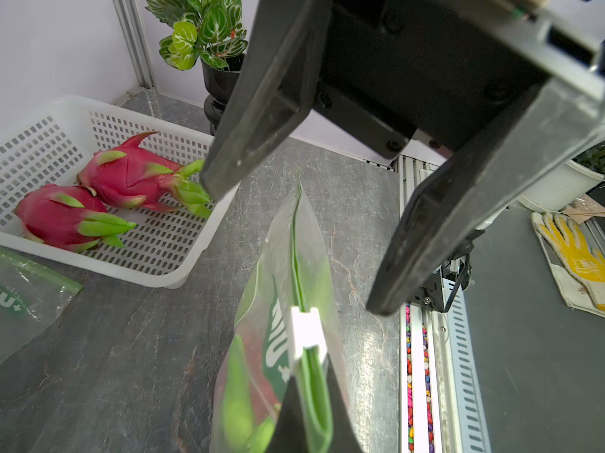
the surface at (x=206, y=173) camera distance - 9.5 centimetres
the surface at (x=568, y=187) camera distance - 60.8 centimetres
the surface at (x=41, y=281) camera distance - 34.1 centimetres
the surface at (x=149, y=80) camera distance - 71.0 centimetres
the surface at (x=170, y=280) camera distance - 30.4 centimetres
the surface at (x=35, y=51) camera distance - 46.6 centimetres
